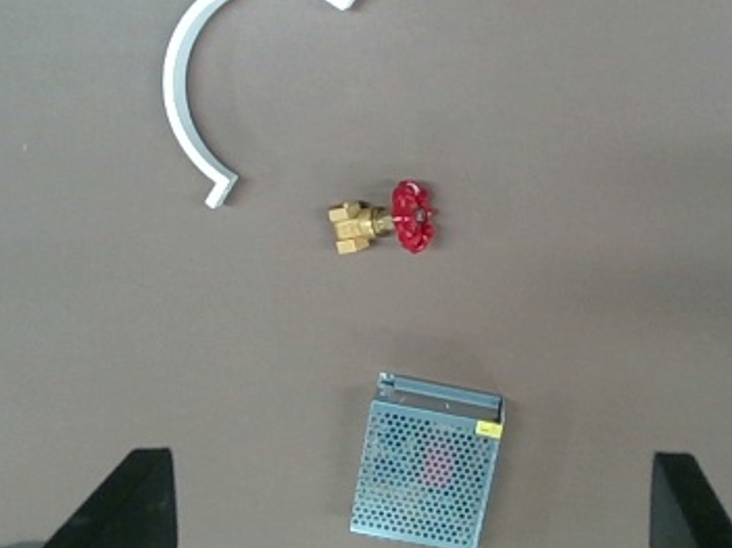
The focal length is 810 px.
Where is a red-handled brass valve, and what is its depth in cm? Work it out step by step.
Position in the image: (361, 223)
Edge pixels: (336, 238), (432, 209)
Apparent size = √((432 - 336)² + (238 - 209)²) = 100 px
Actual size ≈ 7.4 cm
Distance = focal length · actual size / apparent size = 810 · 7.4 / 100 = 59.9 cm
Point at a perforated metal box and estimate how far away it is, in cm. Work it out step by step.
Position in the image: (430, 438)
Edge pixels: (410, 541), (443, 386)
Apparent size = √((443 - 410)² + (541 - 386)²) = 158 px
Actual size ≈ 12.1 cm
Distance = focal length · actual size / apparent size = 810 · 12.1 / 158 = 62.0 cm
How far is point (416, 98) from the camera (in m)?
0.592
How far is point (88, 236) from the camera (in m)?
0.620
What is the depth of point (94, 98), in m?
0.601
